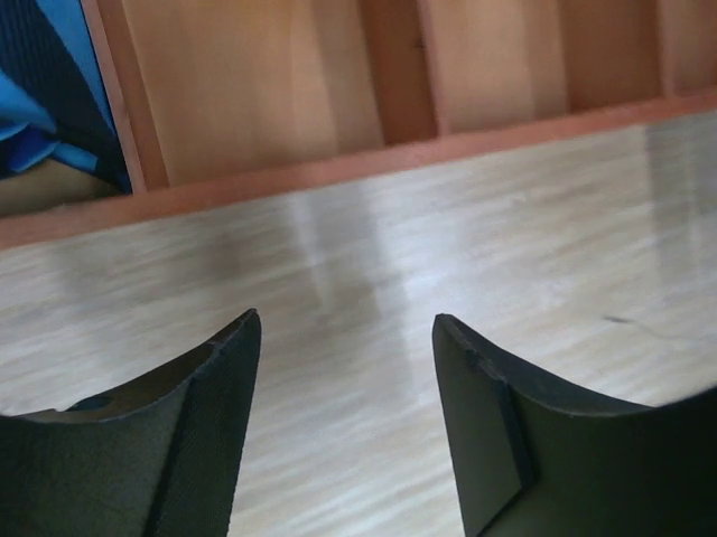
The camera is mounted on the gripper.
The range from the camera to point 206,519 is 9.4cm.
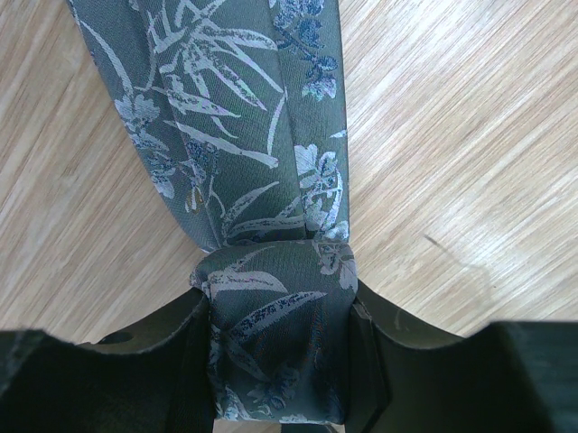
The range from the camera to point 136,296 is 15.5cm.
